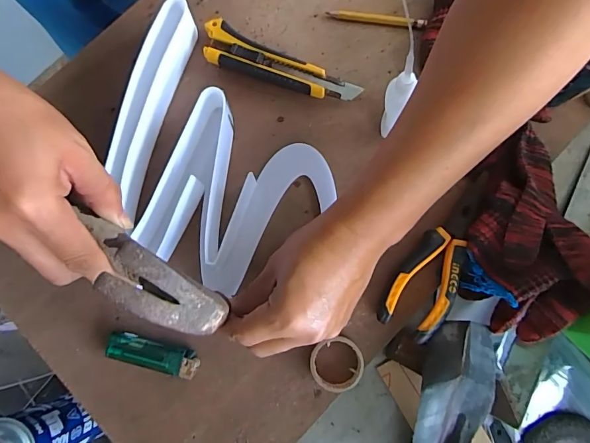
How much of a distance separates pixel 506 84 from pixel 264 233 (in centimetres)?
22.9

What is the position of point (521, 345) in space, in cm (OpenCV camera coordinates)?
(18.9, 10.3, 33.6)

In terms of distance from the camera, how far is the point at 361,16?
0.414 metres

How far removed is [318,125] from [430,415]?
271 mm

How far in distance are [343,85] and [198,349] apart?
0.912 feet

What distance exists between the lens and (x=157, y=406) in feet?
1.143

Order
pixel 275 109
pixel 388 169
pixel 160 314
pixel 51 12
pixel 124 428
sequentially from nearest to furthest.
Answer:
pixel 160 314 < pixel 388 169 < pixel 124 428 < pixel 275 109 < pixel 51 12

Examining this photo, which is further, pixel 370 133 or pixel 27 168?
pixel 370 133

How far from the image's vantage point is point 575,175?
0.391 metres

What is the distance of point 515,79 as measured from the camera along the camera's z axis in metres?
0.217

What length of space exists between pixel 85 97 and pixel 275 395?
13.40 inches

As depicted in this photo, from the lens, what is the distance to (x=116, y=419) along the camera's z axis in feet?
1.130

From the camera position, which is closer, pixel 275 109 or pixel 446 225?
pixel 446 225

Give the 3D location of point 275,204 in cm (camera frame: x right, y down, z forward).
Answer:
(-1.8, -1.6, 38.1)

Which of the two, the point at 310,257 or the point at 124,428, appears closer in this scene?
the point at 310,257

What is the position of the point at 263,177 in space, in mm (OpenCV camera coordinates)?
(-31, -42, 388)

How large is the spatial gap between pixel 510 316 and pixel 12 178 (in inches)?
14.13

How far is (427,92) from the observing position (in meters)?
0.257

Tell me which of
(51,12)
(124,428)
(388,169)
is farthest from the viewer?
(51,12)

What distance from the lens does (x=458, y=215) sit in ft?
1.161

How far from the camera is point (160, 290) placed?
22.8 cm

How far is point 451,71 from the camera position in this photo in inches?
9.31

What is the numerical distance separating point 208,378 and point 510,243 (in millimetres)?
278
